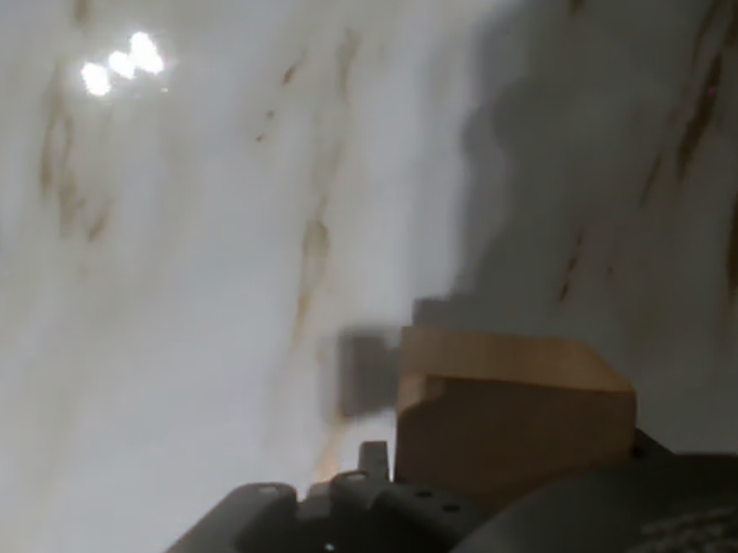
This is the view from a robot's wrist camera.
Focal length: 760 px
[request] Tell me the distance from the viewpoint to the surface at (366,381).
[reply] 29.0 centimeters
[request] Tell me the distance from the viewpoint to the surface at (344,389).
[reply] 29.0 centimeters
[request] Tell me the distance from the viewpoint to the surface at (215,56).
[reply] 30.5 centimeters
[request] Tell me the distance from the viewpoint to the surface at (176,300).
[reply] 29.6 centimeters
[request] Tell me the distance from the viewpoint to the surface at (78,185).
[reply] 30.2 centimeters
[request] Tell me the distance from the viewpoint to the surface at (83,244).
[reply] 29.9 centimeters
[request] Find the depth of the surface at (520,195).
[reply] 29.4 centimeters
